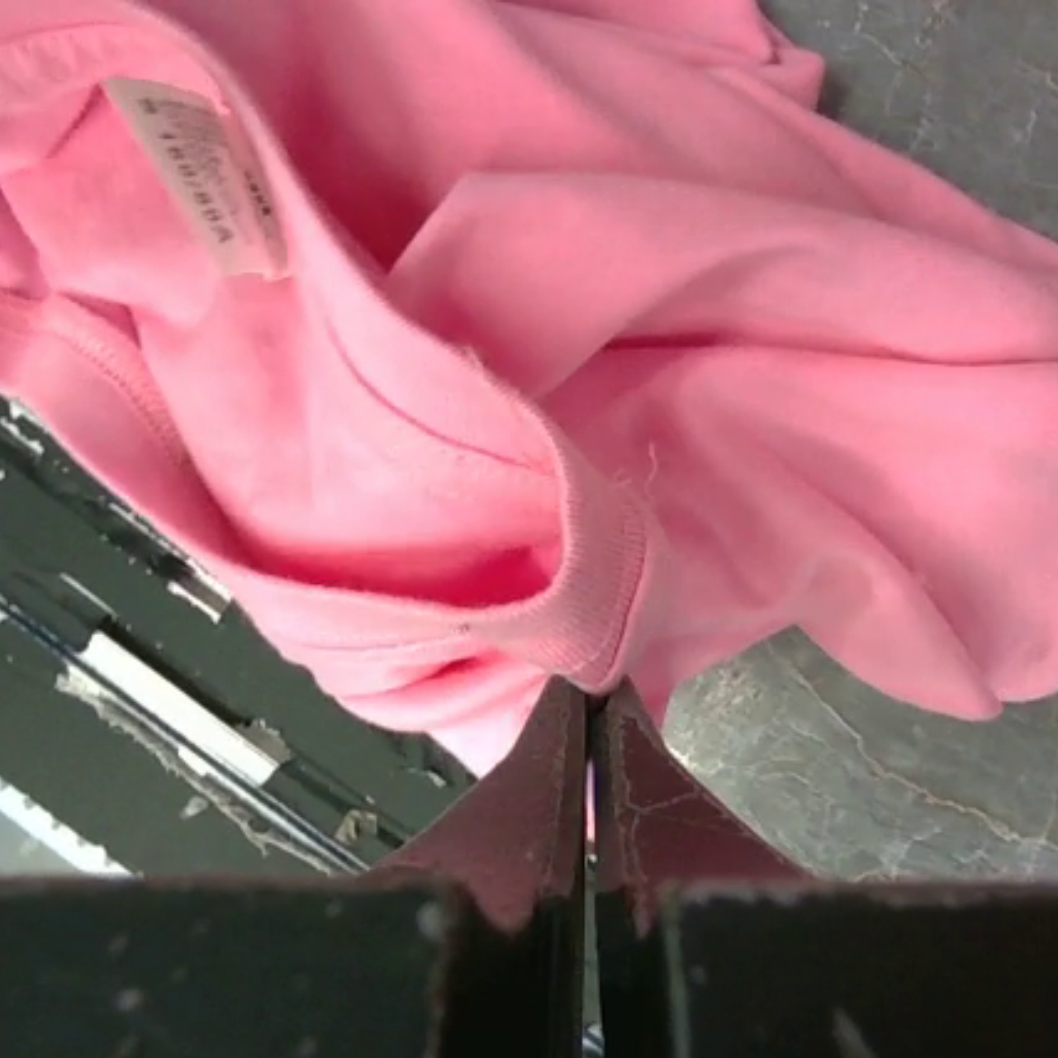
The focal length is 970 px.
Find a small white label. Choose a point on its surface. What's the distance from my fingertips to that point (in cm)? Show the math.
Where the fingertips would meet: at (592, 707), depth ≈ 14.9 cm
Small white label: at (204, 162), depth ≈ 16.7 cm
Forward = object depth - fingertip depth = 16.7 - 14.9 = 1.8 cm
Right of the fingertips ≈ -6.8 cm
Down from the fingertips ≈ -9.2 cm
Total distance = √(forward² + right² + down²) = √(1.8² + (-6.8)² + (-9.2)²) = 11.6 cm
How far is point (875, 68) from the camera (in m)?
0.22
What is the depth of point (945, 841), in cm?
26.7
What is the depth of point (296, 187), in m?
0.16
